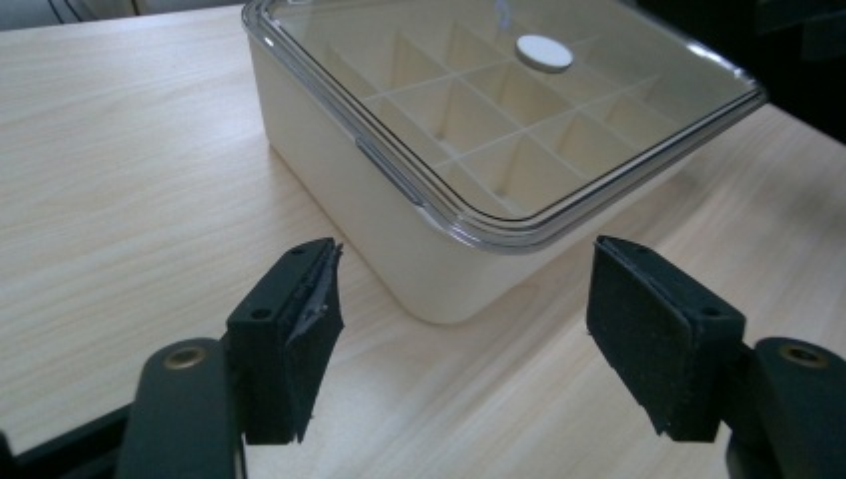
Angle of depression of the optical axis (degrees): 49
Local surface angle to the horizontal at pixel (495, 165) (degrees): 89
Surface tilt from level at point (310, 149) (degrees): 87
